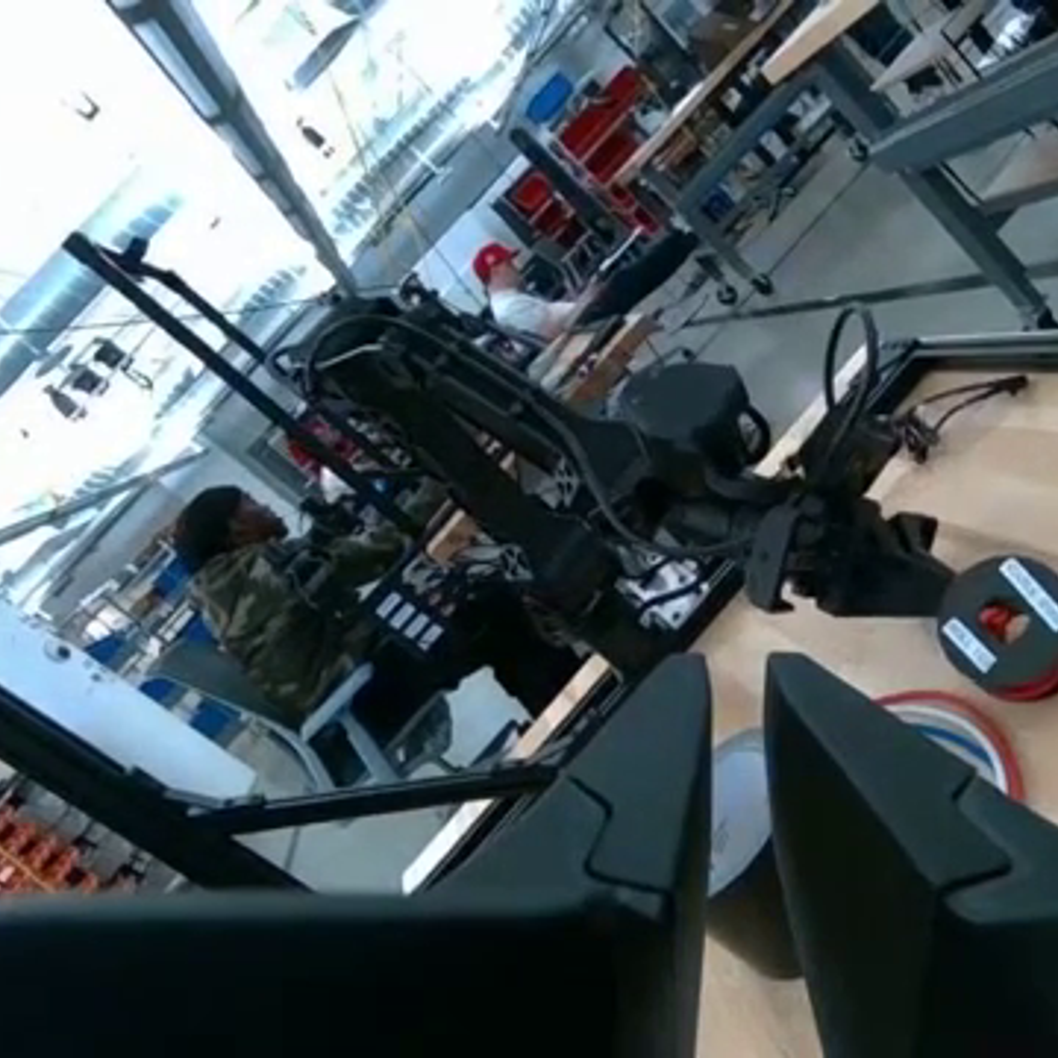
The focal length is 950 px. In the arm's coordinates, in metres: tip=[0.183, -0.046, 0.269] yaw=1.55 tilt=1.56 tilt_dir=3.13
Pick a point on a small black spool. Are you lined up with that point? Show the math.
Small black spool: at (1021, 659)
Spot straight below the gripper: right of the picture
Error right in the picture ≈ -0.011 m
Error up in the picture ≈ 0.321 m
Picture right, in the arm's axes = (cos(yaw), sin(yaw)) = (cos(1.55), sin(1.55)) = (0.021, 1.000)
Picture up, in the arm's axes = (-sin(yaw), cos(yaw)) = (-1.000, 0.021)
Move = error right × picture right + error up × picture up = -0.011 × (0.021, 1.000) + 0.321 × (-1.000, 0.021) = (-0.321, -0.004) m
New position = tip + move = (0.183, -0.046) + (-0.321, -0.004) = (-0.138, -0.050) m
Length of the move = √((-0.321)² + (-0.004)²) = 0.321 m
Lined up (within 0.02 m)? 0.321 ≥ 0.02, so no
